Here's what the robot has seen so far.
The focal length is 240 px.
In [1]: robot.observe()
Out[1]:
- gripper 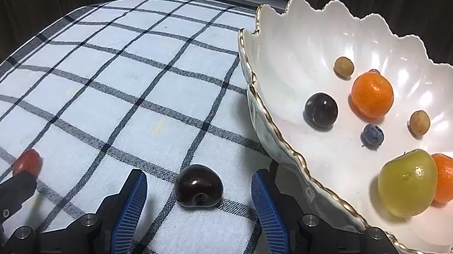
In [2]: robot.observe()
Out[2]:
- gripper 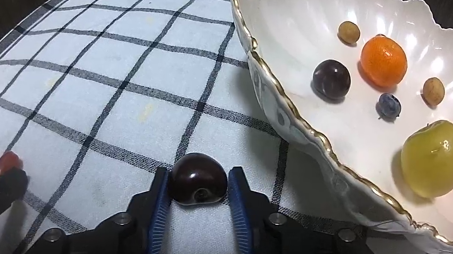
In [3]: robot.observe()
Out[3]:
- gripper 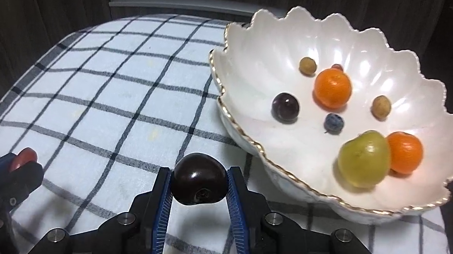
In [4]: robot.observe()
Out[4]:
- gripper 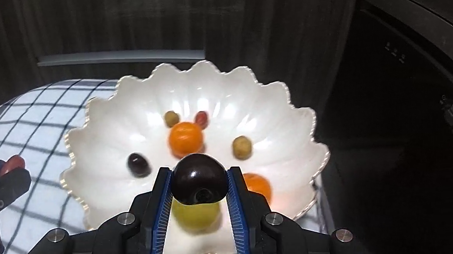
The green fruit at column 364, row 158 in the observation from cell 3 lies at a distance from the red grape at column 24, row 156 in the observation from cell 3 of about 24.8 cm.
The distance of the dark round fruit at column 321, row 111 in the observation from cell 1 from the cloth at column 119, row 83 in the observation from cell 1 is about 17.9 cm.
